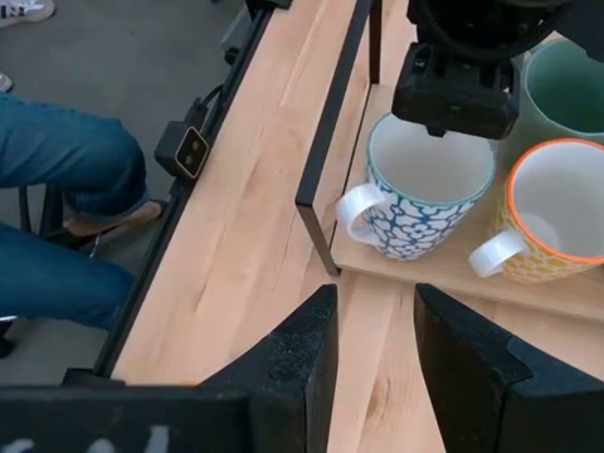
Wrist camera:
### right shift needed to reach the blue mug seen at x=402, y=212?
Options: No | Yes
Yes

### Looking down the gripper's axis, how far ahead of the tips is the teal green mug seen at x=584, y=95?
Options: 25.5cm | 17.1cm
25.5cm

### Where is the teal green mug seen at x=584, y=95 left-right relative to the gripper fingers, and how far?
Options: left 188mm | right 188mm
right 188mm

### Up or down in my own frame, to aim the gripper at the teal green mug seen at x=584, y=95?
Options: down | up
up

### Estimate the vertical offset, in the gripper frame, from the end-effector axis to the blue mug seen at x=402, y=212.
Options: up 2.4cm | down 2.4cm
down 2.4cm

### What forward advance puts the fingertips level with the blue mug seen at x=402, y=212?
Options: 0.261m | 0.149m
0.149m

